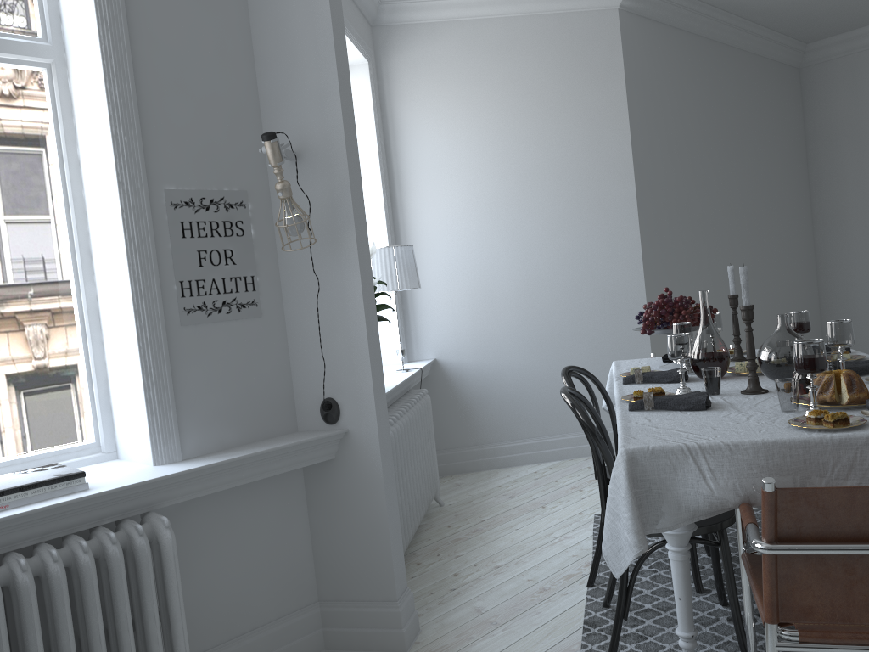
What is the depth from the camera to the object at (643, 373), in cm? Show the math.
Edges: (620, 376), (655, 370)
Real size across the line of sight ≈ 15.3 cm
Size in the image = √((655 - 620)² + (376 - 370)²) = 36 px
Focal length ≈ 750 px
Depth = focal length × real size / size in the image = 750 × 15.3 / 36 = 318.8 cm
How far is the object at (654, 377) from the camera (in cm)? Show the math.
Edges: (622, 379), (679, 375)
Real size across the line of sight ≈ 22.7 cm
Size in the image = √((679 - 622)² + (379 - 375)²) = 57 px
Depth = focal length × real size / size in the image = 750 × 22.7 / 57 = 298.7 cm
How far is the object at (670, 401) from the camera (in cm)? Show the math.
Edges: (628, 404), (710, 400)
Real size across the line of sight ≈ 26.3 cm
Size in the image = √((710 - 628)² + (404 - 400)²) = 82 px
Depth = focal length × real size / size in the image = 750 × 26.3 / 82 = 240.5 cm
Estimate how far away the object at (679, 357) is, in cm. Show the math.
Edges: (678, 333), (681, 394)
Real size across the line of sight ≈ 21.9 cm
Size in the image = √((681 - 678)² + (394 - 333)²) = 61 px
Depth = focal length × real size / size in the image = 750 × 21.9 / 61 = 269.3 cm
